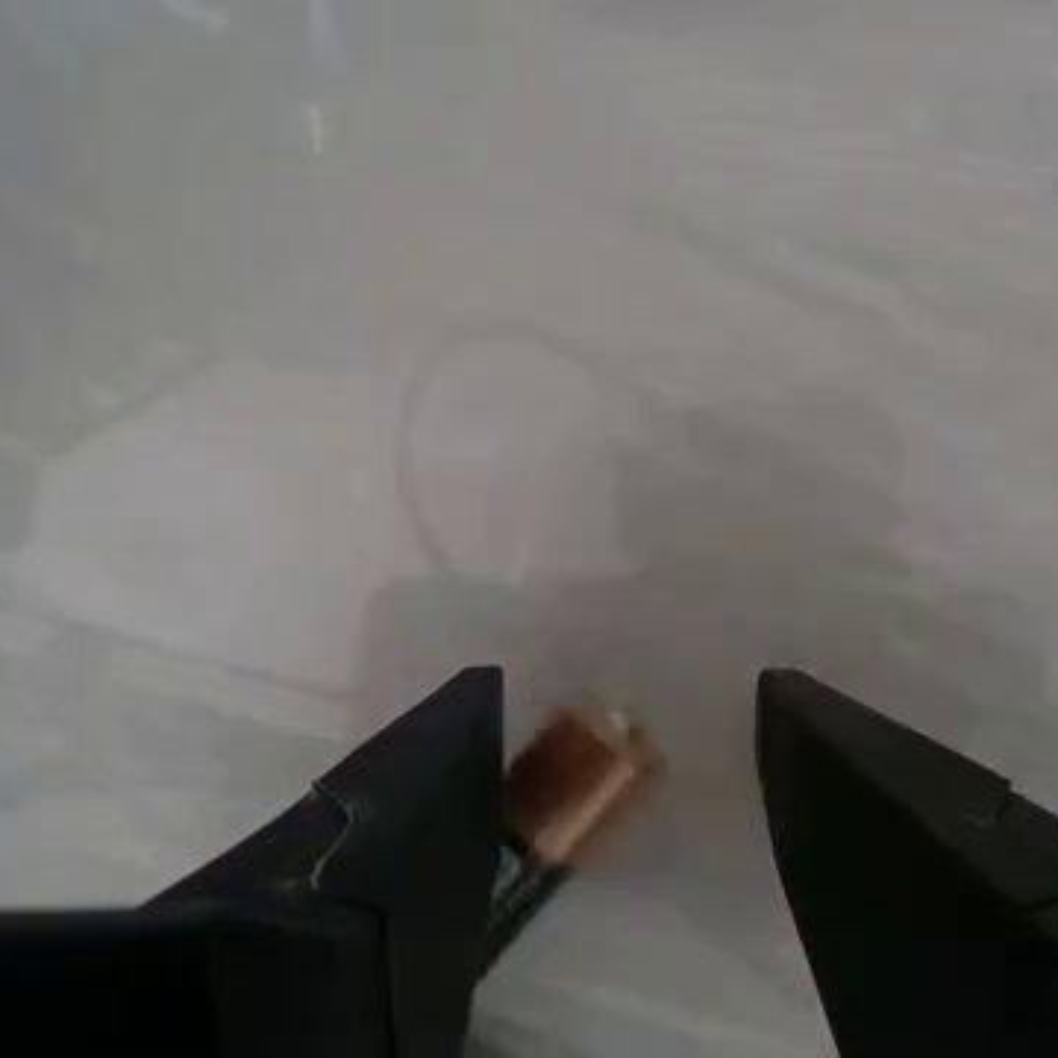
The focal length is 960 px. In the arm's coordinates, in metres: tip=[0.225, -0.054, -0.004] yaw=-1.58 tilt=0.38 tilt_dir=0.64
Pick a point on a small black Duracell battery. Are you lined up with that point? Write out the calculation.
Small black Duracell battery: at (583, 768)
Where the gripper would land: (645, 681)
Offset right in the image ≈ -0.006 m
Offset up in the image ≈ -0.010 m
Image right, in the arm's axes = (cos(yaw), sin(yaw)) = (cos(-1.58), sin(-1.58)) = (-0.009, -1.000)
Image up, in the arm's axes = (-sin(yaw), cos(yaw)) = (1.000, -0.009)
Move = offset right × image right + offset up × image up = -0.006 × (-0.009, -1.000) + (-0.010) × (1.000, -0.009) = (-0.010, 0.006) m
Target = tip + move = (0.225, -0.054) + (-0.010, 0.006) = (0.215, -0.048) m
Distance to move = √((-0.010)² + 0.006²) = 0.012 m
Lined up (within 0.02 m)? 0.012 < 0.02, so yes
